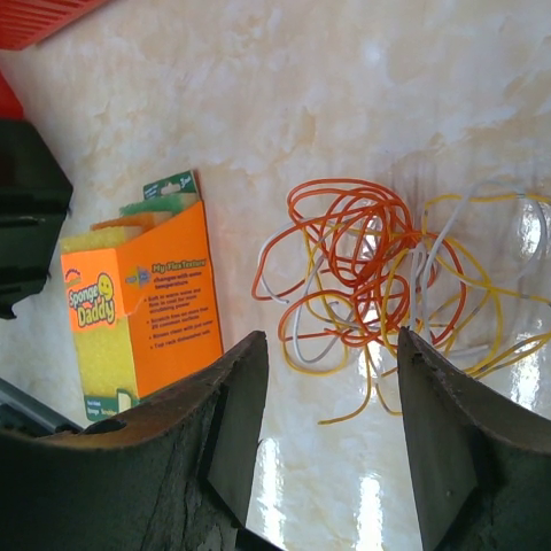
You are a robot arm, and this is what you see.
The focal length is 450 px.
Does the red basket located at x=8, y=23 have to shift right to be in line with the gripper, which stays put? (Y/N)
Y
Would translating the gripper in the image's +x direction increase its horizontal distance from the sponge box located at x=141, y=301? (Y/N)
Y
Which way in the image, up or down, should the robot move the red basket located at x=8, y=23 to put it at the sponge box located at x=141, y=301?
down
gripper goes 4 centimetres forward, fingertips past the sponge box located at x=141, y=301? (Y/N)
N
